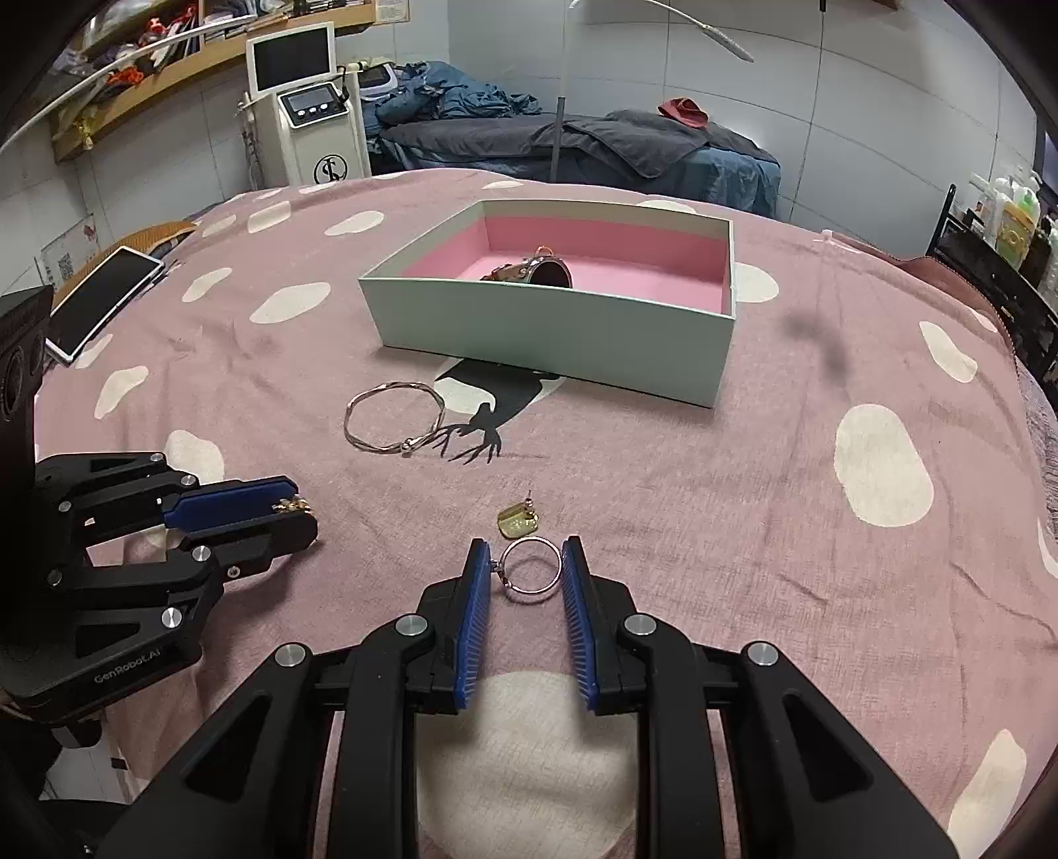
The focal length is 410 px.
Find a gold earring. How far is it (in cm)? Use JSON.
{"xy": [520, 521], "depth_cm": 14.4}
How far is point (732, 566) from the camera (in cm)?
12.1
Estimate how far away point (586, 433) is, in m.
0.172
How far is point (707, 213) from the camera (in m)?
0.363
